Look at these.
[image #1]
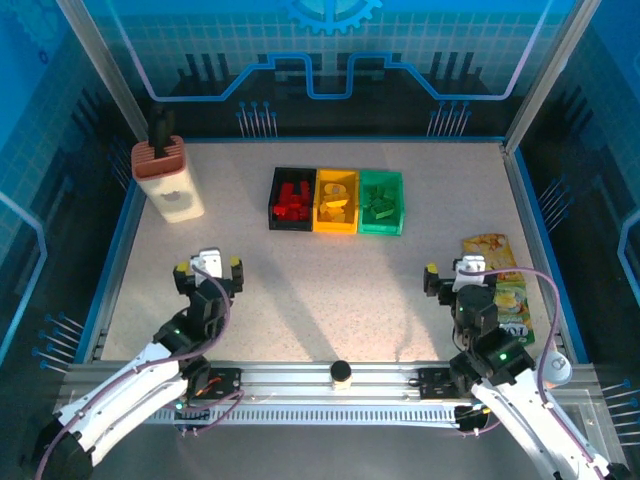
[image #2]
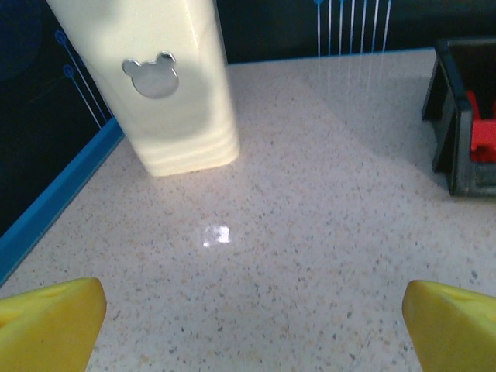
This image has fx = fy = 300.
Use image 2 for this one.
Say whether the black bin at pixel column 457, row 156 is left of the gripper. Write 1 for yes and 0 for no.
0

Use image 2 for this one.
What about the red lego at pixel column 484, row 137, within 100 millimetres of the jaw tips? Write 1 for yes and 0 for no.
0

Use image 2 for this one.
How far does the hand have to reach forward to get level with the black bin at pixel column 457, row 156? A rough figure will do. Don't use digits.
One hundred fifty millimetres.

